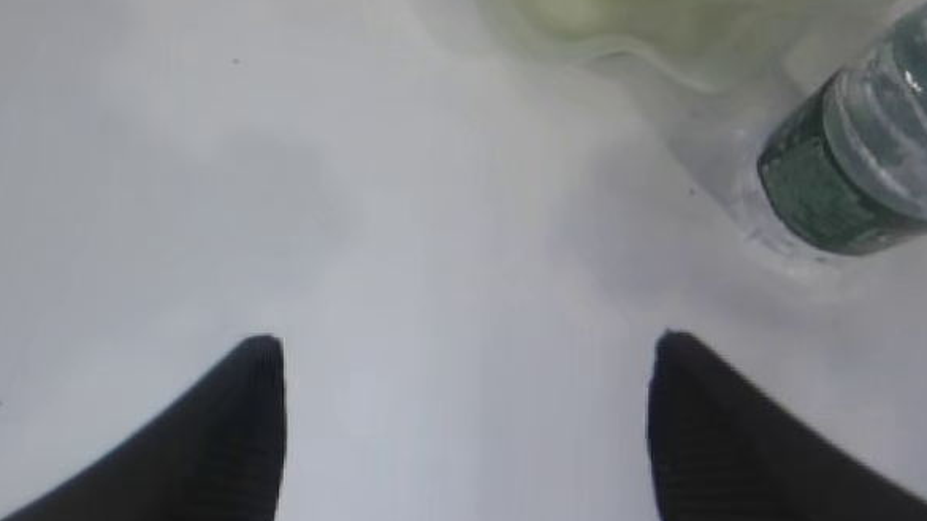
the bottle distance to camera: 23 cm
